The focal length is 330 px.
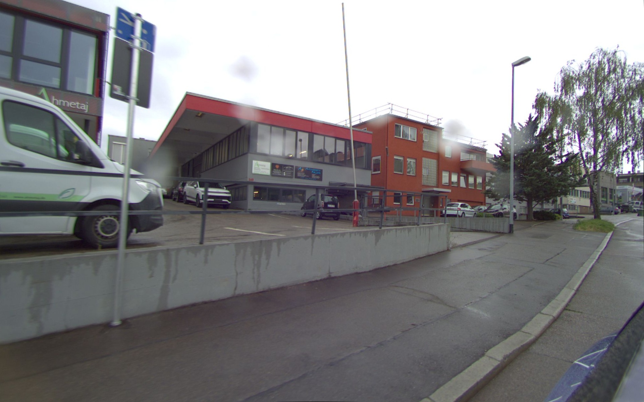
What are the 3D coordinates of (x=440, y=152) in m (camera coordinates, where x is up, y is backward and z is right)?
(4.70, -36.10, 13.29)

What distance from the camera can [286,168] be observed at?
2207 cm

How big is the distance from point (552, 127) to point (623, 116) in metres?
4.20

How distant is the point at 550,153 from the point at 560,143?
519cm

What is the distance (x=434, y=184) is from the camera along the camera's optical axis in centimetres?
3513

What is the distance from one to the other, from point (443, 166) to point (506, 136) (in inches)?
455

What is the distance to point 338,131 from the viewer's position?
24.3 meters

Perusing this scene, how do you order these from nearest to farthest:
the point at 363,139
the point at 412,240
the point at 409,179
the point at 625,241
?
the point at 412,240 < the point at 625,241 < the point at 363,139 < the point at 409,179

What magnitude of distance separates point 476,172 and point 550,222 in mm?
20159

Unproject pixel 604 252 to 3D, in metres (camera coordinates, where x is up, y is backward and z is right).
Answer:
(-1.70, -10.62, 9.15)

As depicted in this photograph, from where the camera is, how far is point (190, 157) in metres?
37.4

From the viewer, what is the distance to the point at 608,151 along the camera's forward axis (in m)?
23.6

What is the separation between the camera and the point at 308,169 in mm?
22925

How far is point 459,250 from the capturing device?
31.7ft

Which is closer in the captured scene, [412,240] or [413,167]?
[412,240]

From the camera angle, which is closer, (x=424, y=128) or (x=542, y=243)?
(x=542, y=243)

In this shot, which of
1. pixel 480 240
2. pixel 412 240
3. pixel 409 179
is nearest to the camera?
pixel 412 240

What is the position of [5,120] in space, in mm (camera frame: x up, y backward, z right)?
(1006, -4526, -4238)

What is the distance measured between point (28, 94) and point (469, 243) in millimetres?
11818

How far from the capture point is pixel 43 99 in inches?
190

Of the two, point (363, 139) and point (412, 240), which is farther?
point (363, 139)

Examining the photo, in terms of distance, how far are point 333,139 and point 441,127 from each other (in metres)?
15.7

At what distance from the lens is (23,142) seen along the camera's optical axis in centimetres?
457
